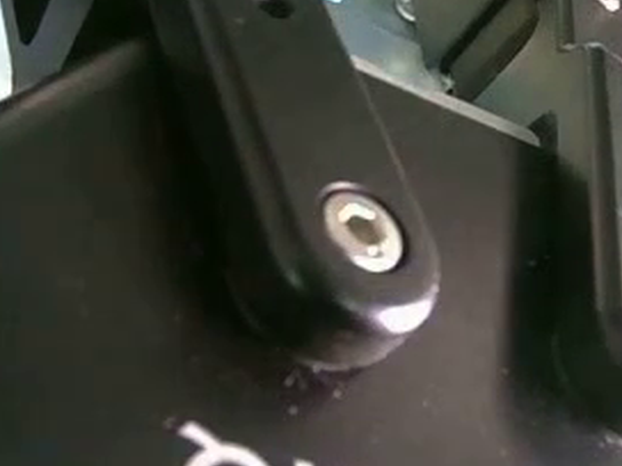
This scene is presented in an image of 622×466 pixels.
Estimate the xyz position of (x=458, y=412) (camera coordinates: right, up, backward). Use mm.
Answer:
(12, -15, -77)

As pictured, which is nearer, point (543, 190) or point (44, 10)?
point (543, 190)

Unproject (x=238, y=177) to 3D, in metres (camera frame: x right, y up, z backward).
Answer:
(-0.006, 0.005, -0.073)

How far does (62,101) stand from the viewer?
7.8cm

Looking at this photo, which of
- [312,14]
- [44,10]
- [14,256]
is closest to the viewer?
[14,256]

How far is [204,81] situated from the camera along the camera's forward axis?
0.259ft

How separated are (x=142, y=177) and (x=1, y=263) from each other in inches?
0.60

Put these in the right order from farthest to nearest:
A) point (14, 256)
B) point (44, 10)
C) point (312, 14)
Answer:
point (44, 10) > point (312, 14) > point (14, 256)

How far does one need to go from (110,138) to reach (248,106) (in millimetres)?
12

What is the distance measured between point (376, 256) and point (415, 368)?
11mm

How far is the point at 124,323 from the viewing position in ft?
0.221

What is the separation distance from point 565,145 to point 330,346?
52 mm

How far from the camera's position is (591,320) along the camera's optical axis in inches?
3.32

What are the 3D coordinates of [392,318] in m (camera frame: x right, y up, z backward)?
(0.006, -0.007, -0.070)

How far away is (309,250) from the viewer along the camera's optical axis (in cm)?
6.9

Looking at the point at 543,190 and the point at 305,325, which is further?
the point at 543,190

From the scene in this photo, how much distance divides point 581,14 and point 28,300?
0.313ft

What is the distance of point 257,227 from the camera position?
70 mm

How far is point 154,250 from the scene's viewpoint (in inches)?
2.86

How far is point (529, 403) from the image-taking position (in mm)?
82

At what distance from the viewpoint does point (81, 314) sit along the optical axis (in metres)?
0.066

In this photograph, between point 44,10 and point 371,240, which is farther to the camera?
point 44,10

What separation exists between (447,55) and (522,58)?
0.024 m
